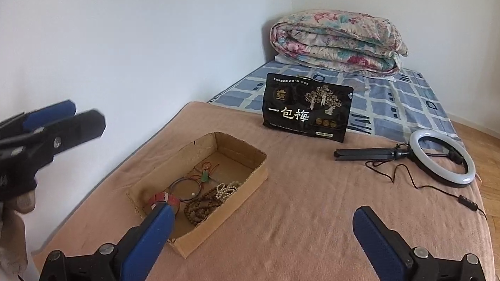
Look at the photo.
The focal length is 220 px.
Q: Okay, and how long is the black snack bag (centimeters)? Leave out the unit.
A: 23.4
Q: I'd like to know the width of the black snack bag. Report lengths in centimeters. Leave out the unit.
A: 15.0
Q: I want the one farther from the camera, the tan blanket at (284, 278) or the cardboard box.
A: cardboard box
